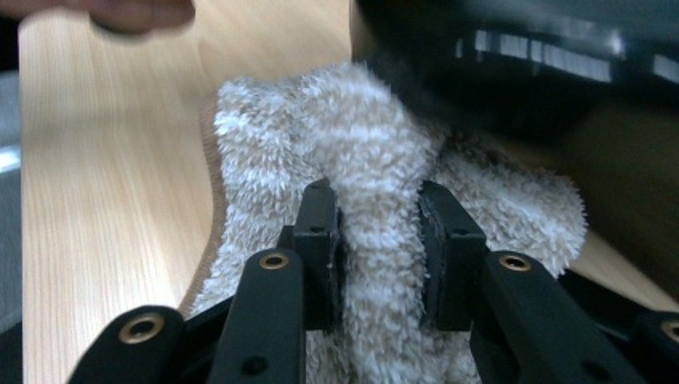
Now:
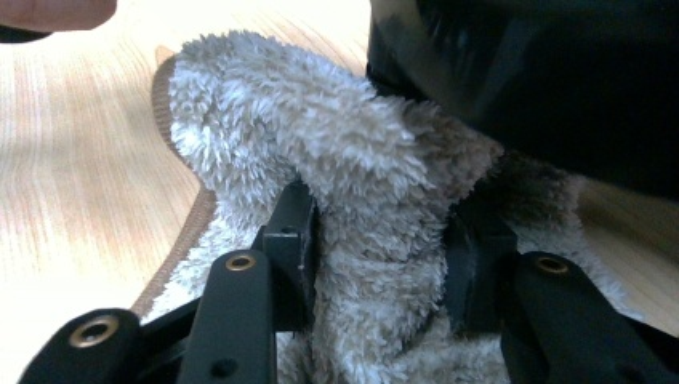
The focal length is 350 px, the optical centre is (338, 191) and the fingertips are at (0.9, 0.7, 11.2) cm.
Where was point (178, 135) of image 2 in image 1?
[221, 119]
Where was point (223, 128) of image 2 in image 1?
[258, 117]
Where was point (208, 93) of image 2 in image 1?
[248, 97]
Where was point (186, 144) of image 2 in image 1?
[226, 125]
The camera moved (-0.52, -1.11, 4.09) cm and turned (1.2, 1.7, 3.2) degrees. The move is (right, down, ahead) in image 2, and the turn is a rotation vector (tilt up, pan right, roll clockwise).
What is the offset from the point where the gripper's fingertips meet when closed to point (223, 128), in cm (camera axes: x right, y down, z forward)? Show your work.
In image 1: (258, 117)
Lens distortion: small
With the camera's turn undone = (258, 117) rotated by (-1.2, -1.7, -3.2) degrees = (244, 129)
Shift in x = 244 − 223 = 21 px
Pixels from centre = 244 − 338 = -94 px
Depth = (focal length × move right − pixels from centre × move ahead) ÷ shift = (350 × (-0.52) − (-94) × 4.09) ÷ 21 = (-182 − (-384.46)) ÷ 21 = 202.46 ÷ 21 = 9.6 cm
Right of the camera = (x − centre x) × depth ÷ focal length = (223 − 338) × 9.6 ÷ 350 = -3.2 cm
Down from the camera = (y − centre y) × depth ÷ focal length = (128 − 191) × 9.6 ÷ 350 = -1.7 cm
From the fingertips = (right, down, depth) − fingertips = (-3.2, -1.7, 9.6) − (0.9, 0.7, 11.2) = (-4.1, -2.4, -1.6) cm
Between the fingers? no
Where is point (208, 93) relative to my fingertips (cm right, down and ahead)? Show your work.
In image 1: (248, 97)
Lens distortion: small
With the camera's turn undone = (248, 97) rotated by (-1.2, -1.7, -3.2) degrees = (232, 110)
Shift in x = 232 − 208 = 24 px
Pixels from centre = 232 − 338 = -106 px
Depth = (focal length × move right − pixels from centre × move ahead) ÷ shift = (350 × (-0.52) − (-106) × 4.09) ÷ 24 = (-182 − (-433.54)) ÷ 24 = 251.54 ÷ 24 = 10.5 cm
Right of the camera = (x − centre x) × depth ÷ focal length = (208 − 338) × 10.5 ÷ 350 = -3.9 cm
Down from the camera = (y − centre y) × depth ÷ focal length = (93 − 191) × 10.5 ÷ 350 = -2.9 cm
From the fingertips = (right, down, depth) − fingertips = (-3.9, -2.9, 10.5) − (0.9, 0.7, 11.2) = (-4.8, -3.6, -0.7) cm
Between the fingers? no
